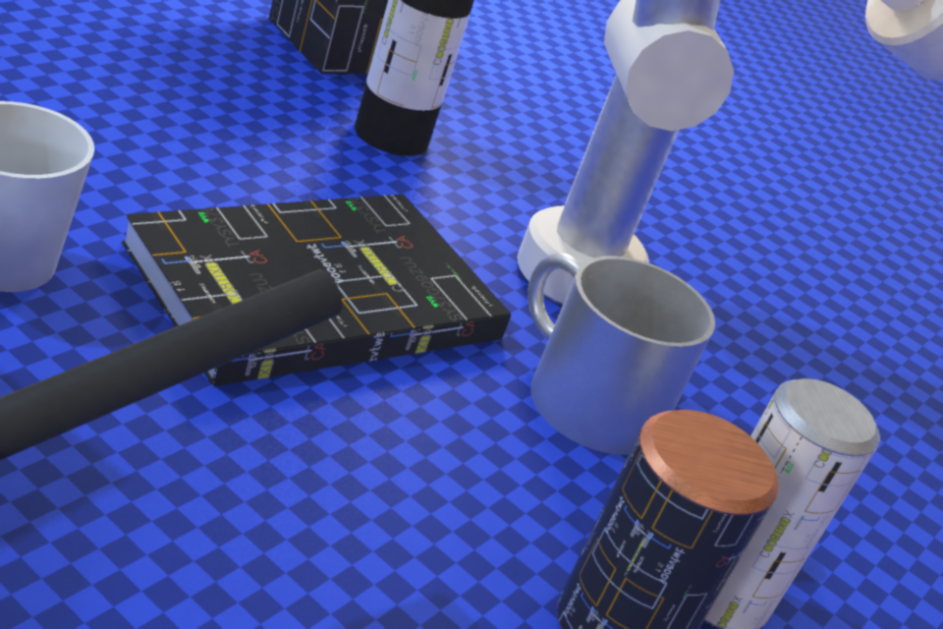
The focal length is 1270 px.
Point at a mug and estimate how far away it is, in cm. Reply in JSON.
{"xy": [607, 361], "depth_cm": 71.2}
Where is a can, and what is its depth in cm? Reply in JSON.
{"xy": [812, 487], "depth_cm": 59.3}
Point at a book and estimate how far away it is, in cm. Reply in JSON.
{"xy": [342, 238], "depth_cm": 81.0}
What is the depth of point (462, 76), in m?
1.119
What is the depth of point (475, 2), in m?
1.274
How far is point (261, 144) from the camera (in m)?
0.917
